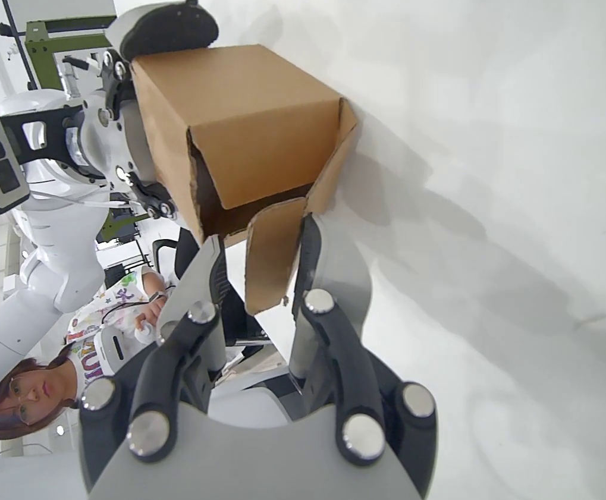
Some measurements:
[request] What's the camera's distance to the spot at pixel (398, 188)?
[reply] Somewhere near 13.8 cm.
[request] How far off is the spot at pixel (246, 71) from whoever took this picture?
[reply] 13.6 cm.
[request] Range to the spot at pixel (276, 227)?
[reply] I'd estimate 12.0 cm.
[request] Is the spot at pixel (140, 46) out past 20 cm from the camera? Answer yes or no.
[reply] no
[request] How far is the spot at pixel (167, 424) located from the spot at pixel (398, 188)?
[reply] It's about 12.8 cm.
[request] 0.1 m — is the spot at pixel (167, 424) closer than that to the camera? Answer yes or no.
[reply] yes
